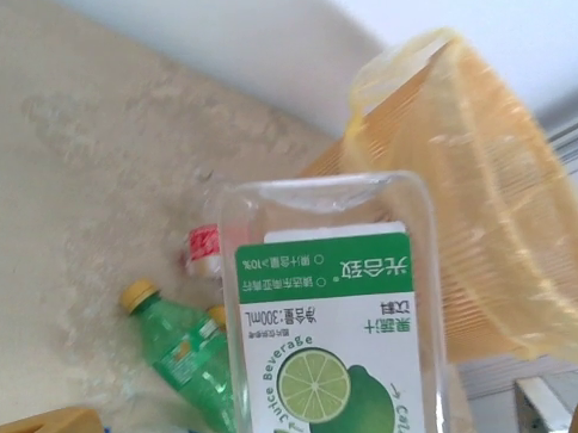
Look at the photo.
### Sharing only one half of the picture, right or left, which half would mostly leave out the green bottle seen at <183, 340>?
Right.

### Suppose two grippers wait at opposite side edges of the image. Which one, left or right, has the longer reach to the green bottle seen at <183, 340>?
Right.

